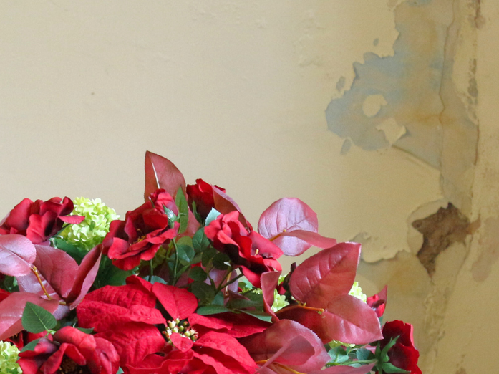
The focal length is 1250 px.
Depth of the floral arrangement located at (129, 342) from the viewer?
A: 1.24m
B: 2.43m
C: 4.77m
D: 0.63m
A
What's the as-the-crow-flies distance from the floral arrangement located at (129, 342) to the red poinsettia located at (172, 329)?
0.05m.
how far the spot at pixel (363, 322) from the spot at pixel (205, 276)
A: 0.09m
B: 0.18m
B
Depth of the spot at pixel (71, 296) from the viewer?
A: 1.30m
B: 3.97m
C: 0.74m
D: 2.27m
A
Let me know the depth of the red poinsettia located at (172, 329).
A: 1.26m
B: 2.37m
A
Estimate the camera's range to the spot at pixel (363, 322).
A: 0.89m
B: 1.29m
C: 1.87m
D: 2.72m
B
